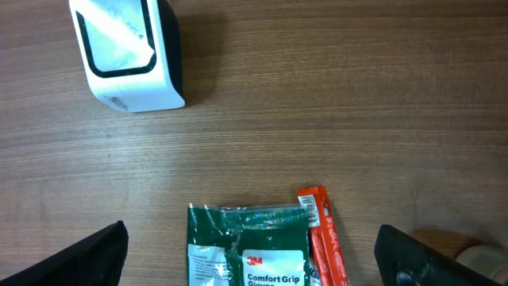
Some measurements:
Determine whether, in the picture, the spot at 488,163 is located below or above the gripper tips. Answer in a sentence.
The spot at 488,163 appears above the gripper tips in the picture.
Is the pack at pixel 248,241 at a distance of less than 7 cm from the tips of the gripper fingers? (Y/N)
N
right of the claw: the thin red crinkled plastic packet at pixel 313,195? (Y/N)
Y
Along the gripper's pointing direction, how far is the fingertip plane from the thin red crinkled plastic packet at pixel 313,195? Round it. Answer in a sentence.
Looking down the gripper's axis, the fingertips are behind the thin red crinkled plastic packet at pixel 313,195 by 15 cm.
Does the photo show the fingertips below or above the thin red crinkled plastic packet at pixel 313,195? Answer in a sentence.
In the photo, the fingertips are below the thin red crinkled plastic packet at pixel 313,195.
